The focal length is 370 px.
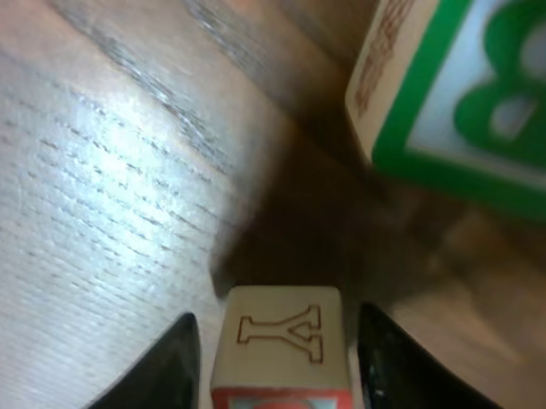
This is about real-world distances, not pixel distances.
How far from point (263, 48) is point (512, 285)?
3.38 inches

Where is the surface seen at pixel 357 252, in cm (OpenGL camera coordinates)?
(2.1, -1.2, -9.4)

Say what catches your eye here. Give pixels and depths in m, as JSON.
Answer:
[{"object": "red-framed cube", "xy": [280, 340], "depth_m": 0.082}]

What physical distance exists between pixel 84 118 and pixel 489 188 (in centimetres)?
7.8

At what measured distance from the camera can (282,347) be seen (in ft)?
0.266

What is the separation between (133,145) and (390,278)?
7.2 cm

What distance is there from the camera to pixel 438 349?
11.0 cm

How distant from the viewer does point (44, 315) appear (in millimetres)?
113

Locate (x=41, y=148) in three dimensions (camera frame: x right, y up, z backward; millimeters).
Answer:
(-54, 13, -84)

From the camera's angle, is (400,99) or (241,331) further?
(241,331)

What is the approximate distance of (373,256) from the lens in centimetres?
9.4

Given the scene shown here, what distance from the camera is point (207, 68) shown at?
2.88 inches

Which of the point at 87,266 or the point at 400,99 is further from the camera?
the point at 87,266

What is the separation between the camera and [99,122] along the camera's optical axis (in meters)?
0.080

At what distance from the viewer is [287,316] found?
0.285 feet

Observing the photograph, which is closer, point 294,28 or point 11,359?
point 294,28

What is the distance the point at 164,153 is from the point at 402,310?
0.076 meters

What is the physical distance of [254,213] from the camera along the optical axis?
3.52 inches
